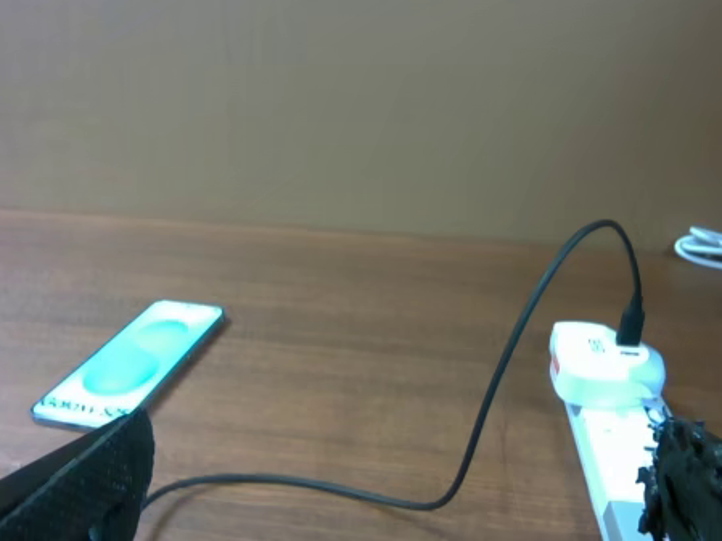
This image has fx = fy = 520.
Test item: indicate whether the phone seen at (123, 374) is located left or right of the gripper.
(A) right
(B) left

B

find the forward offset of the phone seen at (123, 374) from the fingertips along the approach axis
(A) 0.16 metres
(B) 0.23 metres

B

The white adapter seen at (608, 374) left of the gripper?
(A) Yes
(B) No

B

Distance the end effector must still advance to draw level with the white adapter seen at (608, 374)?
(A) 0.20 metres
(B) 0.04 metres
(C) 0.09 metres

A

